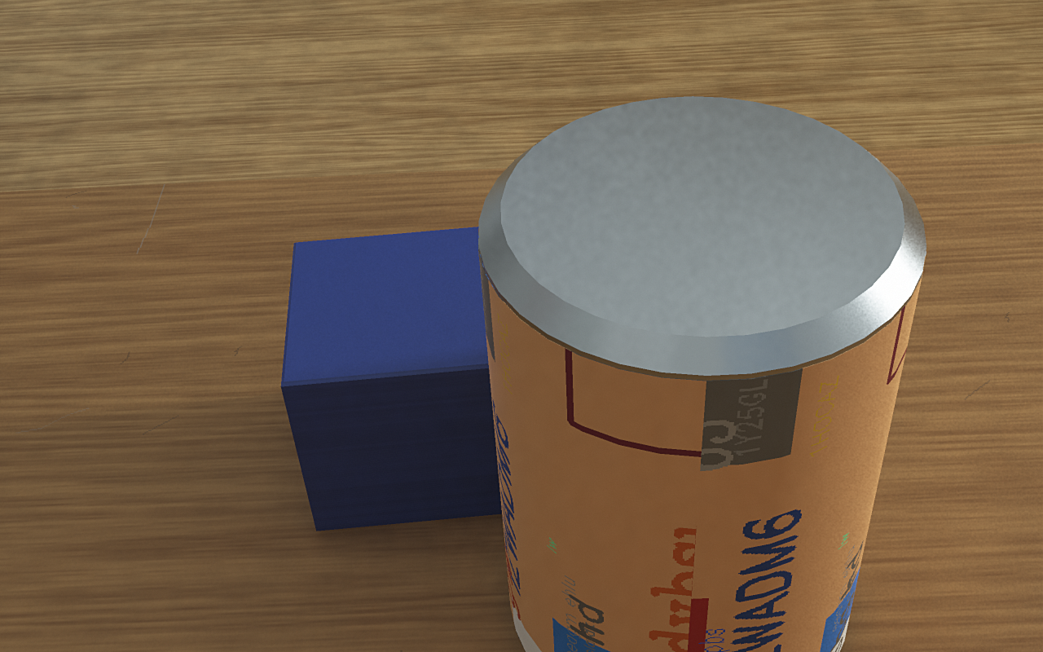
The camera sees the block at (390, 379) at a depth of 26.9 cm.
From the lens, the spot at (495, 358) is about 21.6 cm away.
In the real scene, the can at (693, 374) and the spot at (798, 296) are separated by 2.1 cm, point to point.
Between the can at (693, 374) and the spot at (210, 104), the one that lies farther from the camera is the spot at (210, 104).
The actual distance between the spot at (617, 301) and the block at (390, 379) is close to 9.0 cm.
The distance from the camera to the spot at (370, 464) is 28.7 cm.
The camera is separated from the spot at (279, 323) by 35.9 cm.
In camera coordinates, the spot at (617, 301) has a depth of 19.1 cm.
